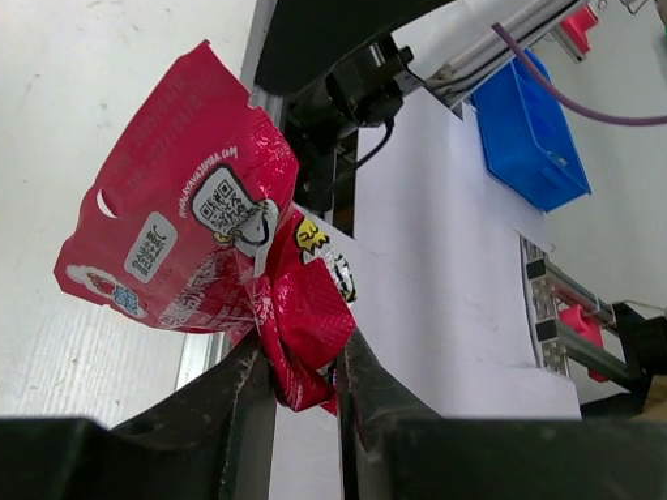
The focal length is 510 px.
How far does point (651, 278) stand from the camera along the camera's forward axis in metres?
2.121

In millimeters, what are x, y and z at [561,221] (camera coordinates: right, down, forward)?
(1099, -137, 2482)

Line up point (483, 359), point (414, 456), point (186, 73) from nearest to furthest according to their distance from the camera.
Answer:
point (414, 456) < point (186, 73) < point (483, 359)

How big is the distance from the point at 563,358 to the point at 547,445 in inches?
32.91

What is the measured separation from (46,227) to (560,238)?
246.9 centimetres

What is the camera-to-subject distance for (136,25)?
46.3 centimetres

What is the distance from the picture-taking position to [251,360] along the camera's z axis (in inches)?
4.28

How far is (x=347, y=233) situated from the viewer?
1.839 feet

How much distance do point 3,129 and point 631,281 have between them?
2361 millimetres

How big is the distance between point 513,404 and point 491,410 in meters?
0.056

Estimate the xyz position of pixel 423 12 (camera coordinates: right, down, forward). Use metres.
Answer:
(0.030, -0.079, 0.174)

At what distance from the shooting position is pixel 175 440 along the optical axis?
2.56 inches

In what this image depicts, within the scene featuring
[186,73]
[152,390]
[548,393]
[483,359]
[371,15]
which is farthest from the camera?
[548,393]

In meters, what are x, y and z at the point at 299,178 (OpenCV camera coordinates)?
(-0.034, -0.072, 0.521)

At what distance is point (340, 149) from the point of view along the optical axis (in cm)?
60.8

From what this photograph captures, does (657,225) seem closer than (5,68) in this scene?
No

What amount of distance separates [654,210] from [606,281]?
1.209 feet

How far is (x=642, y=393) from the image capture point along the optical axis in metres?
0.888

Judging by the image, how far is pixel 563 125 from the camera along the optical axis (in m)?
0.990

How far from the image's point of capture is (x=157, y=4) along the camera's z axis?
491 millimetres

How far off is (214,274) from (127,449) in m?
0.078

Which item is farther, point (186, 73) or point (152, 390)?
point (152, 390)

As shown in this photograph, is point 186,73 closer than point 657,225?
Yes
